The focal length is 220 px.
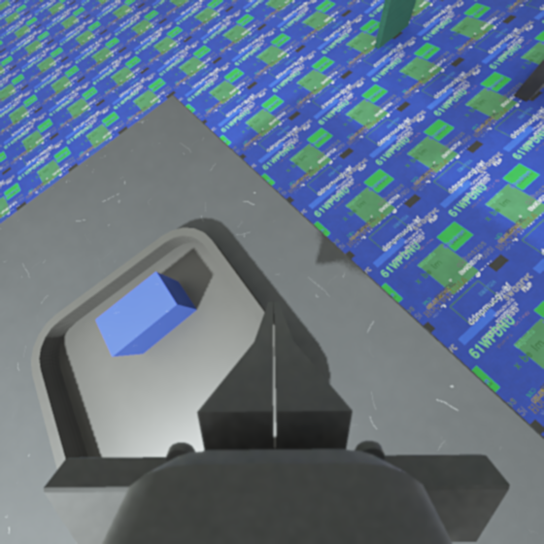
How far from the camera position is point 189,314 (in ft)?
0.610

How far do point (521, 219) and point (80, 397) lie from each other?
131.4 centimetres

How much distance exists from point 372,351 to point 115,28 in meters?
2.853

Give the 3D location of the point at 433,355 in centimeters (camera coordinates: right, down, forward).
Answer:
(11.4, 5.8, 15.3)

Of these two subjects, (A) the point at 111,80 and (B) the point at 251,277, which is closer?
(B) the point at 251,277

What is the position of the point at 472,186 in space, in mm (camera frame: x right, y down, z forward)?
(821, -352, 894)

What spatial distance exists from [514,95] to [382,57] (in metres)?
0.645

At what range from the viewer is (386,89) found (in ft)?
3.645

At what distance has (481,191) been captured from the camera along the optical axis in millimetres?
881

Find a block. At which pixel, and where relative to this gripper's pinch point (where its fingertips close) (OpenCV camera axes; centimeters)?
(145, 316), offset (-9.4, 0.9, 3.9)

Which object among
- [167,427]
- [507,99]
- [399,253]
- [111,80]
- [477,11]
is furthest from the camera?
[111,80]

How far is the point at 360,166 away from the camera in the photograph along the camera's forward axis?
100.5cm

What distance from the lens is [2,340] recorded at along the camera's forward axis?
216 mm

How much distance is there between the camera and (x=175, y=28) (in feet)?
5.214

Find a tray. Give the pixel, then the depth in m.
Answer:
(155, 380), 0.177 m

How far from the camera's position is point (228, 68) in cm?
136.1

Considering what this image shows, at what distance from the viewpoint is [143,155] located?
25.9 centimetres

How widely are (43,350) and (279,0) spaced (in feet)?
7.620

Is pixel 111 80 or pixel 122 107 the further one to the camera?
pixel 111 80
